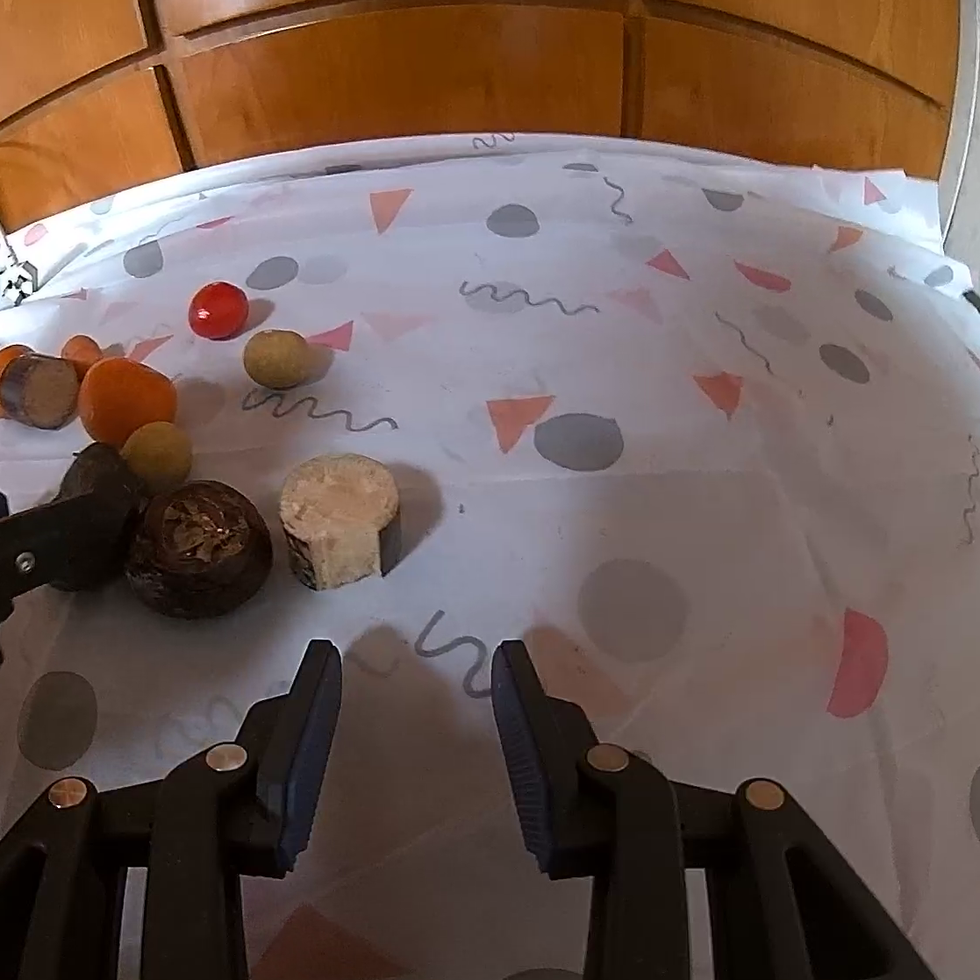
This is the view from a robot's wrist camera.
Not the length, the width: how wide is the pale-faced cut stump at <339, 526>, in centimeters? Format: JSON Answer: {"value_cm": 3.0}
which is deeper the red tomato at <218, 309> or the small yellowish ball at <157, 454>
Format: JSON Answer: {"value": "red tomato"}
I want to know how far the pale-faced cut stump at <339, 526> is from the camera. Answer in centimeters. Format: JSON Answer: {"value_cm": 13.3}
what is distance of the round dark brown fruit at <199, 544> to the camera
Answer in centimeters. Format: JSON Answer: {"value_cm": 13.8}
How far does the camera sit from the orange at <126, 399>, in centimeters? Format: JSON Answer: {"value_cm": 17.3}
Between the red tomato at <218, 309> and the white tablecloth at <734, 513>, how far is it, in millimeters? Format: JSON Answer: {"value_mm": 229}
